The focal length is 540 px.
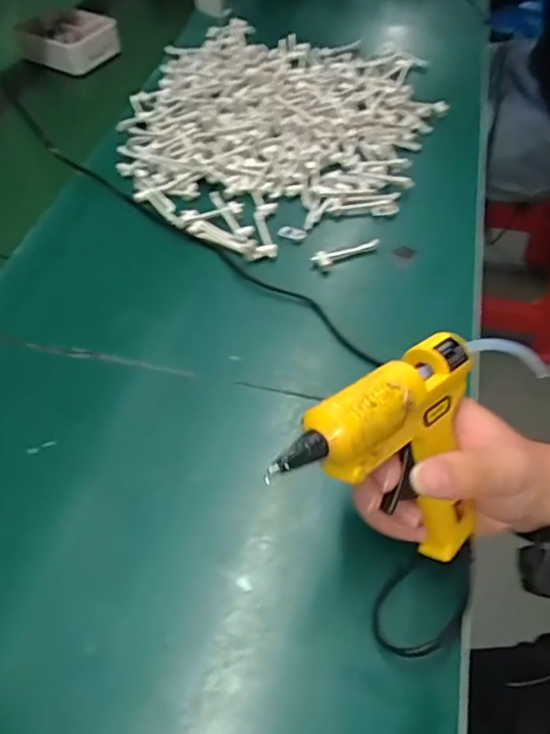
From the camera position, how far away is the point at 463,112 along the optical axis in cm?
68.7

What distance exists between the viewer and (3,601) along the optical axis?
349 millimetres

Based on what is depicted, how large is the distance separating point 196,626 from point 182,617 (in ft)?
0.034

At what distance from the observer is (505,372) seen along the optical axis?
1.563 meters

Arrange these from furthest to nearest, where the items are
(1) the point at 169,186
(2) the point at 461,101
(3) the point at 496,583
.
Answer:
(2) the point at 461,101
(1) the point at 169,186
(3) the point at 496,583

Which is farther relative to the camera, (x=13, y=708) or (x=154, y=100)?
(x=154, y=100)

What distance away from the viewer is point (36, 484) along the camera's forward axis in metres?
0.394

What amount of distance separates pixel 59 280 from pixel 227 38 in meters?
0.504

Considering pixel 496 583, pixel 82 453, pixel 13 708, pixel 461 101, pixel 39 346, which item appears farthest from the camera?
pixel 461 101

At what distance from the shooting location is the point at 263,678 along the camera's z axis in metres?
0.319

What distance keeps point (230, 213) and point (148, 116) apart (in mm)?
213

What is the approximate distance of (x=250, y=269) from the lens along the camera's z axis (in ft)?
1.691

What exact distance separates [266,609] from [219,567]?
0.040 metres

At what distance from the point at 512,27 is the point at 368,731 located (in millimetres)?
1793

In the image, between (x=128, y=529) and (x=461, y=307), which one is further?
(x=461, y=307)

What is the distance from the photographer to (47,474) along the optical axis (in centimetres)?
39.9

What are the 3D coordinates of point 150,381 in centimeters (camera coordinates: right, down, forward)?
(-10.1, 1.2, 44.2)

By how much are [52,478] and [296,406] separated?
189 mm

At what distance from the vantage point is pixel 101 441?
1.352ft

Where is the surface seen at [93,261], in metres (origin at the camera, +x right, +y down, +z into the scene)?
(-0.174, -0.102, 0.525)

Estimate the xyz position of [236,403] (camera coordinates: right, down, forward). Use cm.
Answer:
(-3.1, 2.9, 43.5)

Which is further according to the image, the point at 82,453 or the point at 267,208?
the point at 267,208

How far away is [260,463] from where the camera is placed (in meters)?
0.401
